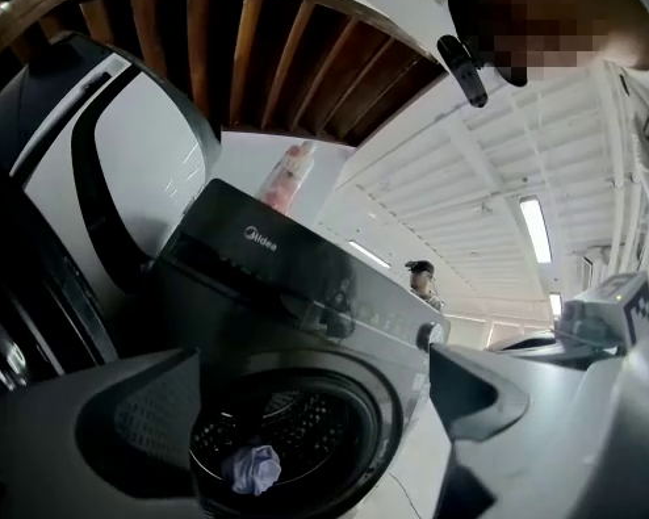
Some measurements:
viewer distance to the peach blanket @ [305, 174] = no peach blanket visible
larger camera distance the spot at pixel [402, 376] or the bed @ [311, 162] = bed not found
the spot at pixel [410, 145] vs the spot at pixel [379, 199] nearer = the spot at pixel [410, 145]
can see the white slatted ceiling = yes
